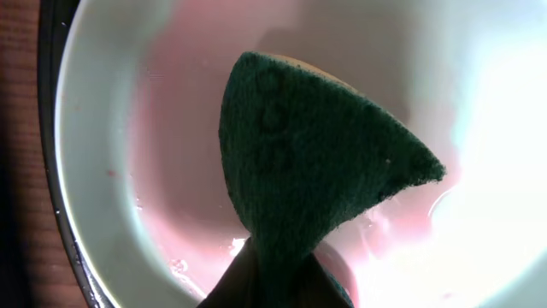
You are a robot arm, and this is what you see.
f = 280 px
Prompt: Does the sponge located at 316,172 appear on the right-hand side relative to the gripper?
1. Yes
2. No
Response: 1

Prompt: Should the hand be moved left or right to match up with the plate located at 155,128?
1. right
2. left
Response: 2

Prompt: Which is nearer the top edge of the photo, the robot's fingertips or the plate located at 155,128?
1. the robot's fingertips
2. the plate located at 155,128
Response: 2

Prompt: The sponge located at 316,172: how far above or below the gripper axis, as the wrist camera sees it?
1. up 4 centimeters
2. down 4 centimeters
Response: 1

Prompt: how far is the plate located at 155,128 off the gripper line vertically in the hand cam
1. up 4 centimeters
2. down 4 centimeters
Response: 1

